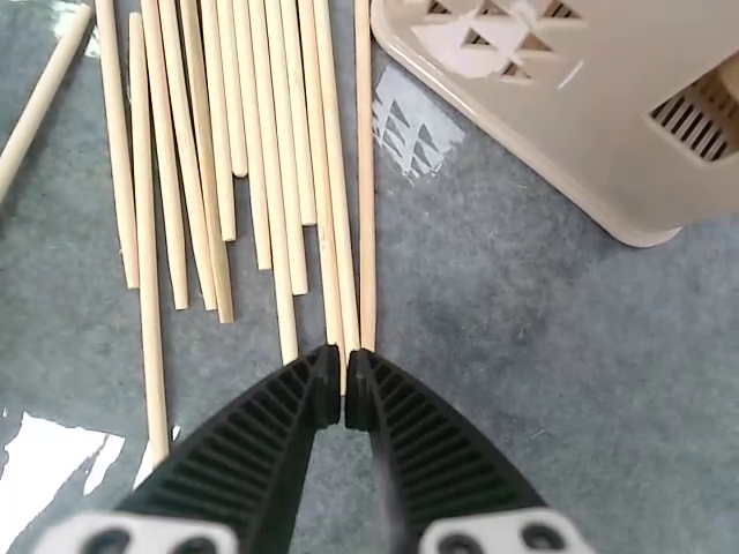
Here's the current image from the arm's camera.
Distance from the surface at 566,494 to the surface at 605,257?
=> 8.9 centimeters
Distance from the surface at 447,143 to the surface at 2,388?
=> 17.5 centimeters
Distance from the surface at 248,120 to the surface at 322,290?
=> 6.6 centimeters
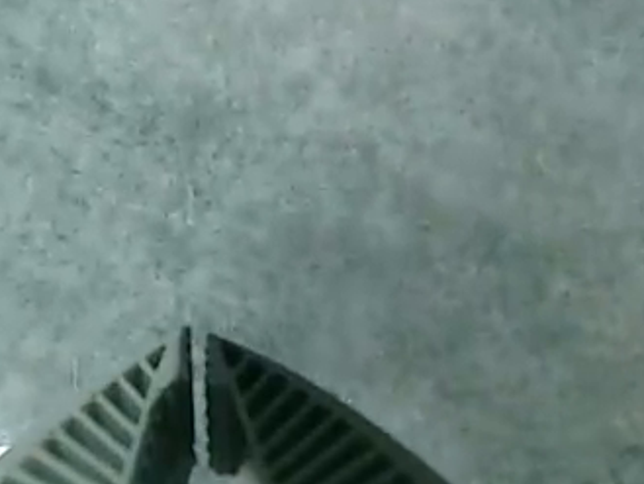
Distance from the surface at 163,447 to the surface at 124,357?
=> 5.7 centimeters
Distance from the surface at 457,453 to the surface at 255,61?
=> 8.5 centimeters
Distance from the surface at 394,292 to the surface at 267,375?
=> 5.9 centimeters
